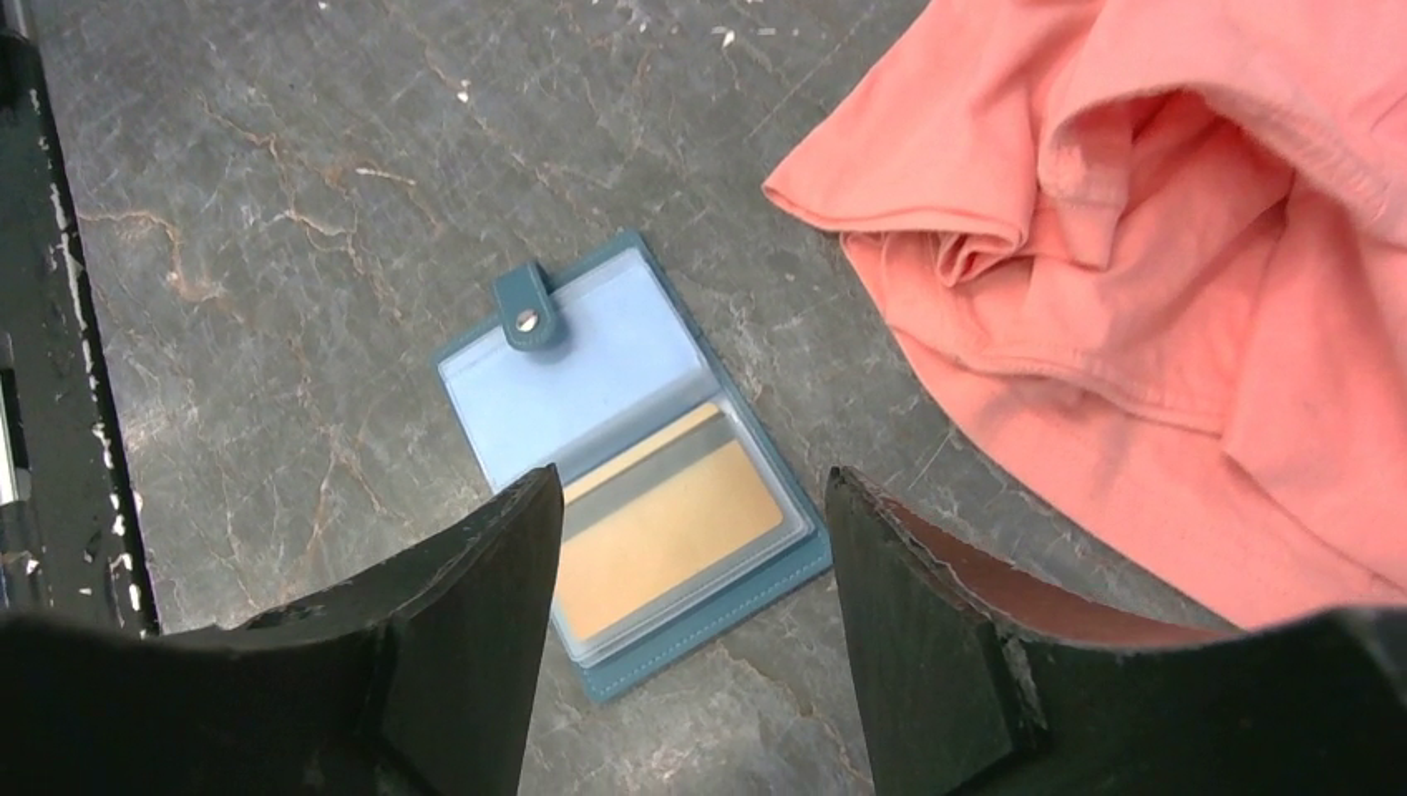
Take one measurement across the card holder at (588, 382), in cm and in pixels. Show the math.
Actual size ≈ 16.1 cm
Opposite edges: (508, 274), (719, 631)
Size in the image = √((719 - 508)² + (631 - 274)²) = 415 px
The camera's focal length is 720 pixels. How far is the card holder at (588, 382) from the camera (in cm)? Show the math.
Depth = focal length · actual size / size in the image = 720 · 16.1 / 415 = 27.9 cm
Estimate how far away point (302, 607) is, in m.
0.08
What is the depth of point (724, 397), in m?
0.28
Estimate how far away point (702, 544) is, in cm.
25.6
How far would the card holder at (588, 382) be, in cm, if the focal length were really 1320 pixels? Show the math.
Depth = focal length · actual size / size in the image = 1320 · 16.1 / 415 = 51.2 cm
